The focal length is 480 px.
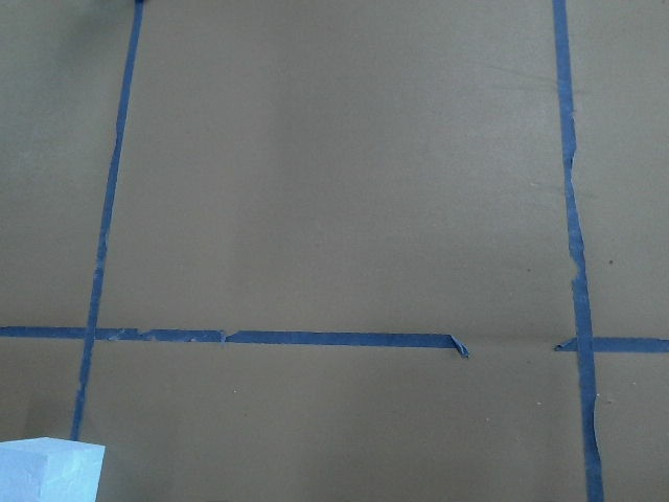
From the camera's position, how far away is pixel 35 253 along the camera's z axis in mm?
453

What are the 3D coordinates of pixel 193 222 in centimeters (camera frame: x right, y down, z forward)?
(-12.4, -2.4, 42.3)

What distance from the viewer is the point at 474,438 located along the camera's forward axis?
0.331 m

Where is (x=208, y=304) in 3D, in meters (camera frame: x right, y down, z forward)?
(-0.105, 0.046, 0.400)

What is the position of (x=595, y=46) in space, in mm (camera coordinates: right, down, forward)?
(204, -159, 378)

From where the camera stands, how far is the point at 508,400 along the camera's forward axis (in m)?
0.332

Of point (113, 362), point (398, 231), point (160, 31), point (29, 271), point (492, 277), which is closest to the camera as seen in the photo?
point (492, 277)

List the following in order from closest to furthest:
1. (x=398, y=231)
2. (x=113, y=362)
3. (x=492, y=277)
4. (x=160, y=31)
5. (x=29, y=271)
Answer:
(x=492, y=277), (x=398, y=231), (x=113, y=362), (x=29, y=271), (x=160, y=31)

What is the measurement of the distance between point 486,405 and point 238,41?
384 mm

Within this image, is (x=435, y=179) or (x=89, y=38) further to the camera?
(x=89, y=38)

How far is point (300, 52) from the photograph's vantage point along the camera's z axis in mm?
439

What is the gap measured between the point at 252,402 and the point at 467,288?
18.5 centimetres

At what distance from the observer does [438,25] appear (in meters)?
0.414

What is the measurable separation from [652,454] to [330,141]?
32.0cm

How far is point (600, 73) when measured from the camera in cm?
37.2

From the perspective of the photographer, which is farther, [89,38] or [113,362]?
[89,38]

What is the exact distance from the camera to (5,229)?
46.8 cm

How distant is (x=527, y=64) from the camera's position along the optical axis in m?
0.387

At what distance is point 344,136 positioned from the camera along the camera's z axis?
40.9cm

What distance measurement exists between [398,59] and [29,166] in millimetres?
374

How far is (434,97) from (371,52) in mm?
72

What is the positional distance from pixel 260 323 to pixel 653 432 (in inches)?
11.07

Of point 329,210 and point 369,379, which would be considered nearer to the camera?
point 369,379
